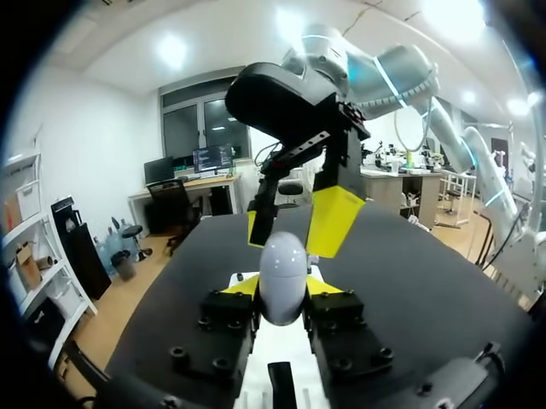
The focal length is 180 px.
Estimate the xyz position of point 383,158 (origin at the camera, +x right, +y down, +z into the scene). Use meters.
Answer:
(1.473, -0.726, 2.216)

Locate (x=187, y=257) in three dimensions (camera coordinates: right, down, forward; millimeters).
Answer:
(-229, 120, 384)

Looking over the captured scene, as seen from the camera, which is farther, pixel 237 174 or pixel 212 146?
pixel 237 174

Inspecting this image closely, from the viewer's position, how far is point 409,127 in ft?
8.033

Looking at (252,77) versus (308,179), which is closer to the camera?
(252,77)

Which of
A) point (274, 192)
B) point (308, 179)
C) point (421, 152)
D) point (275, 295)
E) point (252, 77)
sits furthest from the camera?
point (421, 152)

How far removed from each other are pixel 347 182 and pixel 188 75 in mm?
3207

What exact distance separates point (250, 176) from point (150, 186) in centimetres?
150.0

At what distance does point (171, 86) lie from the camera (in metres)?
2.155

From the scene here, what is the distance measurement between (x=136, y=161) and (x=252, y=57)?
7.714 ft

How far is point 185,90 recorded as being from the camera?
7.552ft

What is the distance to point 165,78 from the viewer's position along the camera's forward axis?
71.09 inches

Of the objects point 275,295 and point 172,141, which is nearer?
point 275,295

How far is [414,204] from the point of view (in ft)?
4.831

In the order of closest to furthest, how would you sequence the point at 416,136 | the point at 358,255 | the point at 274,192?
1. the point at 274,192
2. the point at 358,255
3. the point at 416,136

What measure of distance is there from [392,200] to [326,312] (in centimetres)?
172.1

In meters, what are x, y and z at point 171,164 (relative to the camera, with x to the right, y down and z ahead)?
(-1.569, -0.626, 2.185)

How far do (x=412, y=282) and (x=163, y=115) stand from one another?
3.668 m

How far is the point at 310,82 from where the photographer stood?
0.135 meters

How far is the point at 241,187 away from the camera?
271.5cm

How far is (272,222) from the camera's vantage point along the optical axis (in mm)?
186

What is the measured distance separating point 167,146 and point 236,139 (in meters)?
1.304

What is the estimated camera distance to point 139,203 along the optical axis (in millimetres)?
2157
